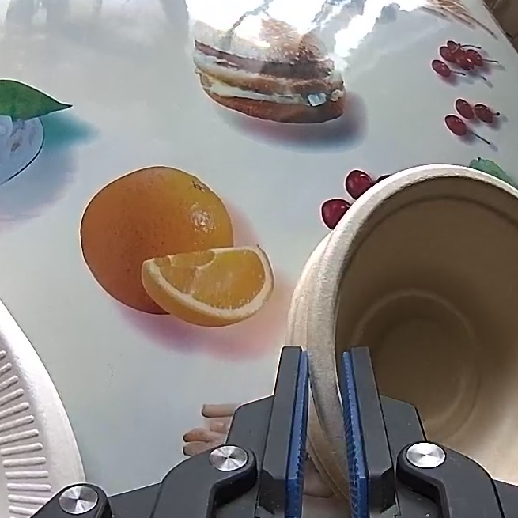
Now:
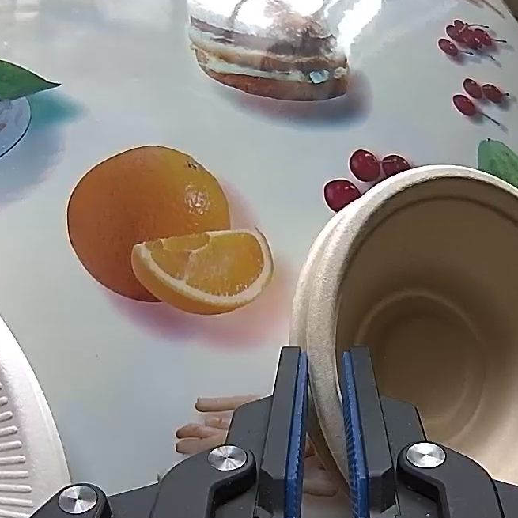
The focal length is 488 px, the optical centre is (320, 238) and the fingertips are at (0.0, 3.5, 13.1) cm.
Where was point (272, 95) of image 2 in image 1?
[272, 118]
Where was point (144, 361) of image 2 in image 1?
[154, 370]
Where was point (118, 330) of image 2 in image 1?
[129, 342]
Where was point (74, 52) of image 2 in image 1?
[84, 74]
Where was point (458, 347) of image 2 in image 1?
[452, 351]
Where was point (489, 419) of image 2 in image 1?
[485, 421]
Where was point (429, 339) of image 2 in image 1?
[424, 343]
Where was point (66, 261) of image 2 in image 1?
[79, 275]
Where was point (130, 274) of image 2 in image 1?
[140, 288]
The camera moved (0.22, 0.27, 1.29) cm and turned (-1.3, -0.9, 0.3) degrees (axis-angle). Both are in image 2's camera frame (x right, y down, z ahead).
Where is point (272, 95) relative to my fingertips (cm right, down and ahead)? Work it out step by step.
Same point in image 1: (272, 118)
Lens distortion: too large to triangulate
Depth ≈ 23.2 cm
Right of the camera ≈ -2.3 cm
Down from the camera ≈ -7.0 cm
From the fingertips = (right, down, depth) - fingertips = (-2.3, -7.0, 23.2) - (0.0, 3.5, 13.1) = (-2.3, -10.5, 10.1) cm
Would closing now pinch that exact spot? no
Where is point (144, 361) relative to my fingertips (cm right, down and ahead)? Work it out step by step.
Same point in image 1: (154, 370)
Lens distortion: noticeable, but triangulation still works here
Without the rotation = (154, 370) rotated by (1.3, 0.9, -0.3) degrees = (164, 358)
Disparity in x = 164 - 144 = 20 px
Pixels from centre = 164 - 320 = -156 px
Depth = (focal length · move right - pixels from centre · move ahead) / disparity = (488 · 0.22 - (-156) · 1.29) / 20 = (107.36 - (-201.24)) / 20 = 308.6 / 20 = 15.4 cm
Right of the camera ≈ -6.0 cm
Down from the camera ≈ 4.2 cm
From the fingertips = (right, down, depth) - fingertips = (-6.0, 4.2, 15.4) - (0.0, 3.5, 13.1) = (-6.0, 0.7, 2.3) cm
Would closing now pinch that exact spot? no
